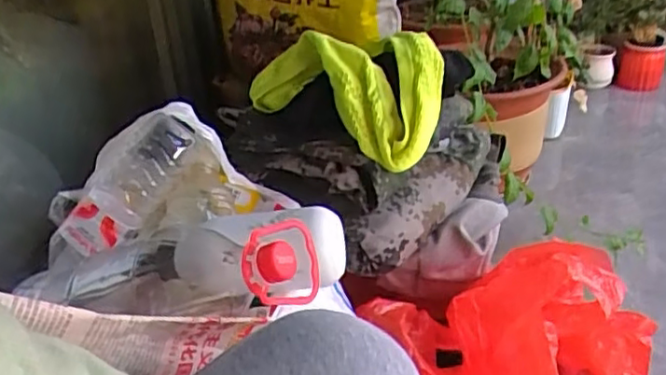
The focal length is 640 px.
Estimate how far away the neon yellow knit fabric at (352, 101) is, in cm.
81.5
